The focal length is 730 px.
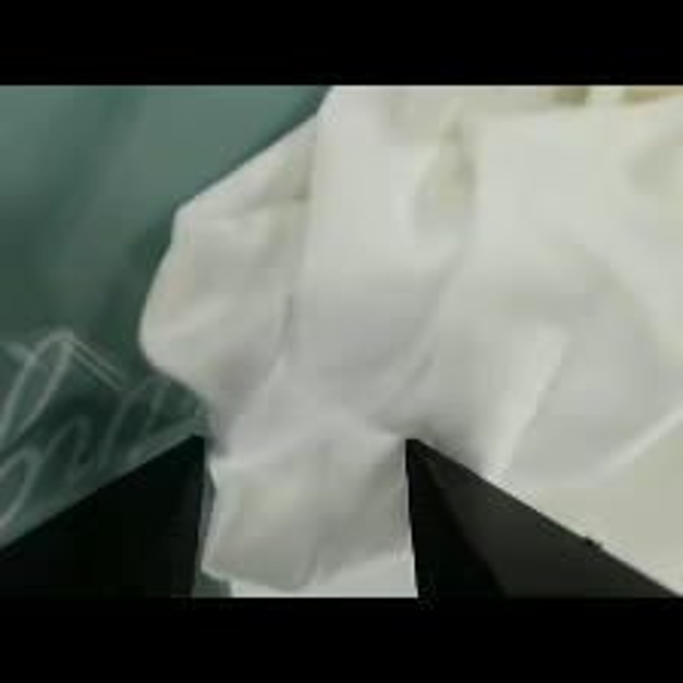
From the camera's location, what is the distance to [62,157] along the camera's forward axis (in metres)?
0.116

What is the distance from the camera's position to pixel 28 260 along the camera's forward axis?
12.0 centimetres

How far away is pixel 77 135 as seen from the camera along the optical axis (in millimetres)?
116

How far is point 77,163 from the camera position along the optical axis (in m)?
0.118

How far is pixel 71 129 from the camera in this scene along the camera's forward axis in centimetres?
11.5
